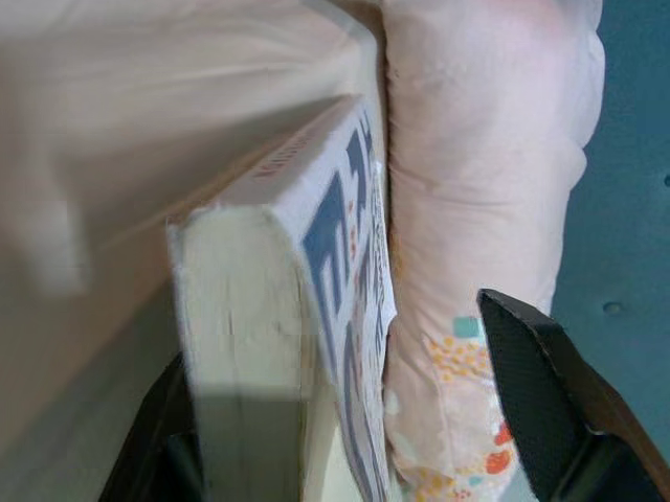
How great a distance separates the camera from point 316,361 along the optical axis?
0.231 feet

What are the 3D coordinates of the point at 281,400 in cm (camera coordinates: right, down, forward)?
(-0.8, 2.4, 6.6)

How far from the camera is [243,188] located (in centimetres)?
7.2

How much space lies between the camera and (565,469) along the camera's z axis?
0.073 metres

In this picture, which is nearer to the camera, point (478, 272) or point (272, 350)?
point (272, 350)

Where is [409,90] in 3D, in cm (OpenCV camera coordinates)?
(5.2, -10.7, 29.2)

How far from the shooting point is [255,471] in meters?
0.067

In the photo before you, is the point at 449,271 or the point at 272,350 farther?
the point at 449,271

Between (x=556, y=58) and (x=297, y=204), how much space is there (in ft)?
0.863

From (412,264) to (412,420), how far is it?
183mm

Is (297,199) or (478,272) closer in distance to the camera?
(297,199)

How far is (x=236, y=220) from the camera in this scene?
0.061 m

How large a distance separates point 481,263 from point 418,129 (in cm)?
11.4

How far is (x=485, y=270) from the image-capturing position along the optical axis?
1.082 feet

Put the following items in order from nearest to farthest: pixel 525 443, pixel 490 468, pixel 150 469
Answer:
pixel 150 469 → pixel 525 443 → pixel 490 468

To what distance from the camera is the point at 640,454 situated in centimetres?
6.3

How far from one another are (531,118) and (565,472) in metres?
0.250

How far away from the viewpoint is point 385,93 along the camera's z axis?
32.1cm

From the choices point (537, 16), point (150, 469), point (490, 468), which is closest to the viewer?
point (150, 469)

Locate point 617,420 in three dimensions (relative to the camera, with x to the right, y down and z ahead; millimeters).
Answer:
(46, 29, 68)

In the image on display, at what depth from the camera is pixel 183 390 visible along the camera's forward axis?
0.242 ft

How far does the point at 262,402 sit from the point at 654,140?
626 millimetres

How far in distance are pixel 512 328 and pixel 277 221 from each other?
6.0cm
